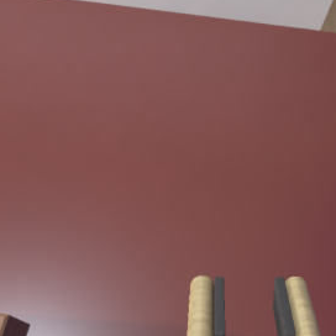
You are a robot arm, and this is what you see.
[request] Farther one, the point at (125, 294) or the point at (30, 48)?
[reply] point at (30, 48)
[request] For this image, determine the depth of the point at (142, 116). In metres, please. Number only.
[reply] 0.322
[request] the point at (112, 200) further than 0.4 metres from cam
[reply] No.
